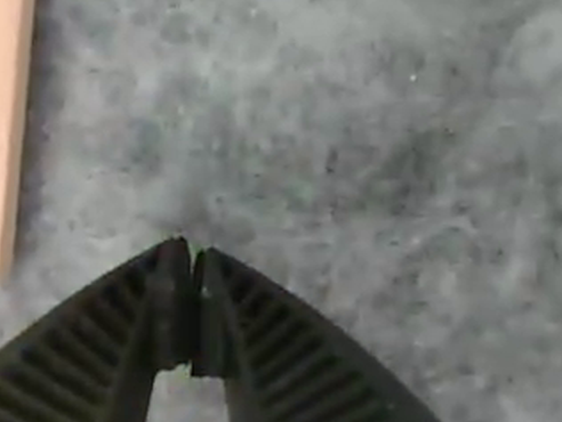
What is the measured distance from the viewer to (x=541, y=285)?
0.14 meters

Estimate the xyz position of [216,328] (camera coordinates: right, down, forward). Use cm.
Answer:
(-0.9, 1.6, 11.5)

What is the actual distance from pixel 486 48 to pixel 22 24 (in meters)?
0.07

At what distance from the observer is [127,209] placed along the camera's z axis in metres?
0.13

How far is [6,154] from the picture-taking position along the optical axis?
11.7 centimetres

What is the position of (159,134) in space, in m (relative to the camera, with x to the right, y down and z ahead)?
(-0.020, -0.012, 0.128)

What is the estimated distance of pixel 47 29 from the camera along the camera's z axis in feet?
0.40

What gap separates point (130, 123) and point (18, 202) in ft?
0.07

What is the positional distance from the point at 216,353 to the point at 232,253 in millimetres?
22

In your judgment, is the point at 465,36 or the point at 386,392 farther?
the point at 465,36

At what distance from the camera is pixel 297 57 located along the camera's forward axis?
129mm

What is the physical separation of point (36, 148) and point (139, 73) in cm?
2.0

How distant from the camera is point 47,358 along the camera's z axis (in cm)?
9.9

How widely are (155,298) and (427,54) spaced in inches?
2.31

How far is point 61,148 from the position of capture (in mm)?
126

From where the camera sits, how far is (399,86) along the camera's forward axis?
131 mm

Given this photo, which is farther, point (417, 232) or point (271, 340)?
point (417, 232)

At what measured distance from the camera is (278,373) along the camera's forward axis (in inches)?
4.00

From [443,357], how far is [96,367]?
0.06m

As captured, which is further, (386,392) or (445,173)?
(445,173)

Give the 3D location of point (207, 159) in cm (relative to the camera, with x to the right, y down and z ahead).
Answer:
(-1.2, -0.8, 13.0)
